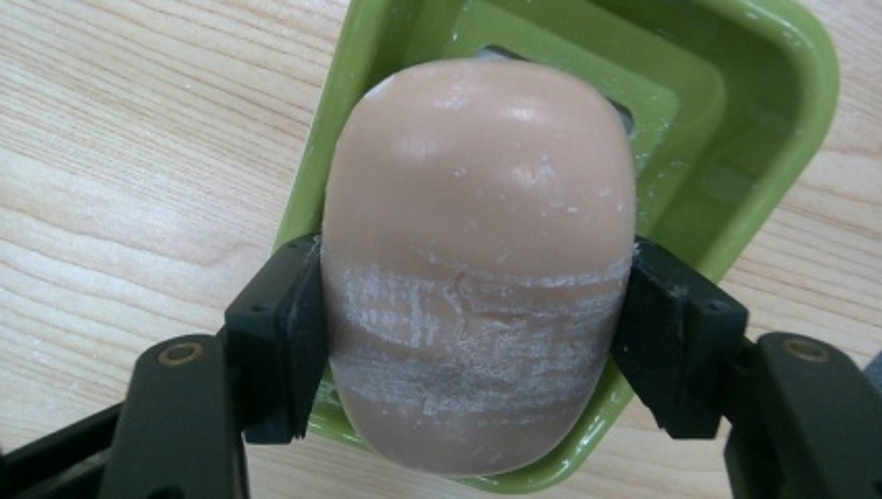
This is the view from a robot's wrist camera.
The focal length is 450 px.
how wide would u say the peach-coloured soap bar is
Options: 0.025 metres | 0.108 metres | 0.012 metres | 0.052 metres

0.052 metres

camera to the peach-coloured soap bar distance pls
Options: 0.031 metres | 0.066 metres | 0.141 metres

0.066 metres

